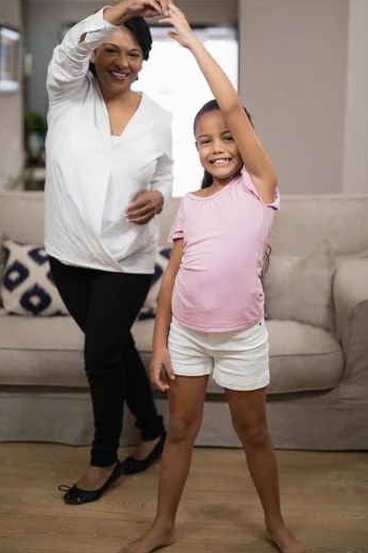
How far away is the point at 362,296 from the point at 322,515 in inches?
29.0

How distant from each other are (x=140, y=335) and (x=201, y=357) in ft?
2.63

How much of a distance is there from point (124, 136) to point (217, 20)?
6.66 m

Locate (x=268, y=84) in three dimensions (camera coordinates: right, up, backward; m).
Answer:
(0.45, 1.02, -3.93)

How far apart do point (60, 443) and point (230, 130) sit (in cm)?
147

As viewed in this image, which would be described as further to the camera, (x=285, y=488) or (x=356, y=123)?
(x=356, y=123)

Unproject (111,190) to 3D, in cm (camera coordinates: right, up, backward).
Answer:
(-20, 24, -203)

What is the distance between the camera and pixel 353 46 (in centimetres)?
371

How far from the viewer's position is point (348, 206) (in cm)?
301

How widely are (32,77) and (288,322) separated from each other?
653 centimetres

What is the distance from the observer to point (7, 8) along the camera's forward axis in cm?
676

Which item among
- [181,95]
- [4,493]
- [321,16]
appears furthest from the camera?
[181,95]

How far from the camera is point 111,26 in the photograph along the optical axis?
1830mm

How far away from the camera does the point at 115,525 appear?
2.08 meters

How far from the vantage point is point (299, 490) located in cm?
231

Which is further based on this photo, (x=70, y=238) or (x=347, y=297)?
(x=347, y=297)

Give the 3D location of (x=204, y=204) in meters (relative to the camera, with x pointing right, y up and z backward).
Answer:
(0.05, 0.17, -1.75)

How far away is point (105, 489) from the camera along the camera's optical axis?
88.5 inches

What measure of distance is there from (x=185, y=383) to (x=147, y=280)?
0.47m

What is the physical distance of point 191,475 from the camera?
7.93 feet

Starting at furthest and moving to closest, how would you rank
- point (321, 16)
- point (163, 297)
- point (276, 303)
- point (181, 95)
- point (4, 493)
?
point (181, 95)
point (321, 16)
point (276, 303)
point (4, 493)
point (163, 297)

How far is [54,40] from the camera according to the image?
27.3ft
